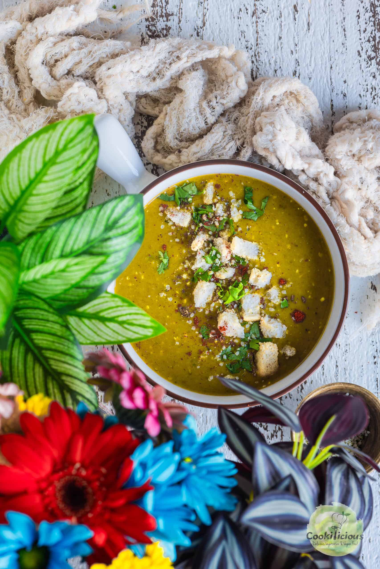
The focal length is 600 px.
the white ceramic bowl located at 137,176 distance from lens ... 344 millimetres
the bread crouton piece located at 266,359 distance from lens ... 352 millimetres
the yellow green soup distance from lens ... 359 millimetres
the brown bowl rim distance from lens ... 333 millimetres
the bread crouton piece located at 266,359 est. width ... 14 millimetres
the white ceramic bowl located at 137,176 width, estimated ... 134 millimetres
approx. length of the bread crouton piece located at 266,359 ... 20 millimetres
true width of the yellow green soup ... 123 millimetres
